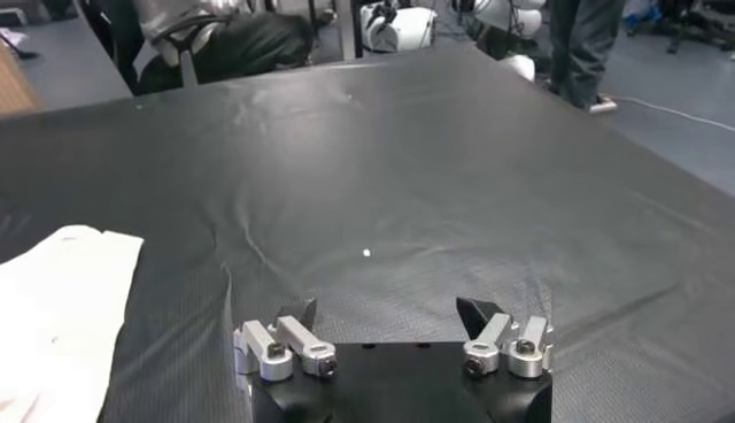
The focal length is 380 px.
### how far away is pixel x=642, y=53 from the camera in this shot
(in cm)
about 236.0 centimetres

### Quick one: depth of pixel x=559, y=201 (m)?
about 0.343 metres

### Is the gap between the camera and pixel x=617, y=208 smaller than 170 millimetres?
no

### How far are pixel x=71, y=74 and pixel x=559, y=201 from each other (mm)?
about 3473 millimetres

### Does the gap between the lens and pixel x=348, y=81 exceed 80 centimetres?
no

